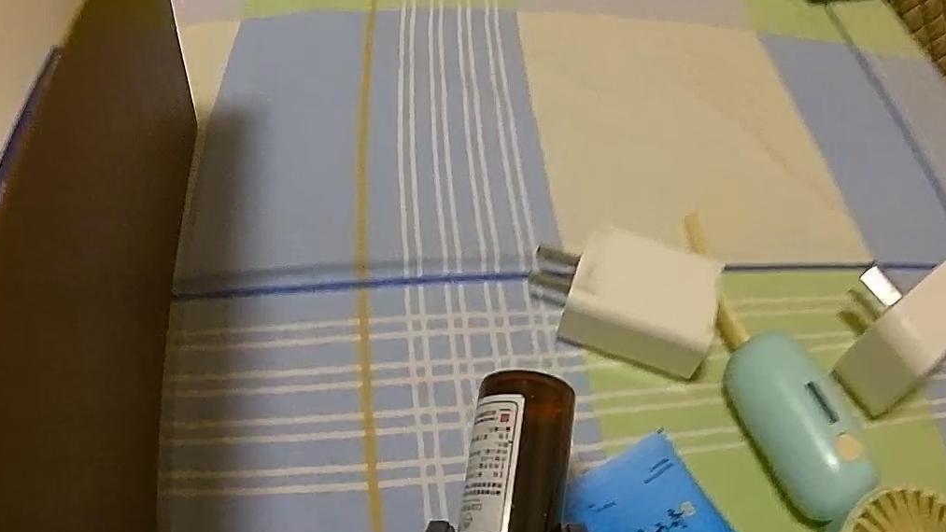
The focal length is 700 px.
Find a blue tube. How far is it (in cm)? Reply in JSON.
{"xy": [660, 531], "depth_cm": 21.2}
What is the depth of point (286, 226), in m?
0.26
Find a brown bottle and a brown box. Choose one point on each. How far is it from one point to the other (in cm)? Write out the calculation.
Brown bottle: pixel (517, 470), depth ≈ 14.9 cm
Brown box: pixel (61, 298), depth ≈ 13.4 cm
Gap across the image ≈ 11.0 cm
Depth gap = 14.9 - 13.4 = 1.5 cm
Straight-line distance = √(gap across the image² + depth gap²) = √(11.0² + 1.5²) = 11.1 cm
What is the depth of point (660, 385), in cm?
24.3
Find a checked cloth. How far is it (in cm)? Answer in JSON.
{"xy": [434, 84], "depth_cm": 30.2}
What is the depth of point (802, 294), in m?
0.27
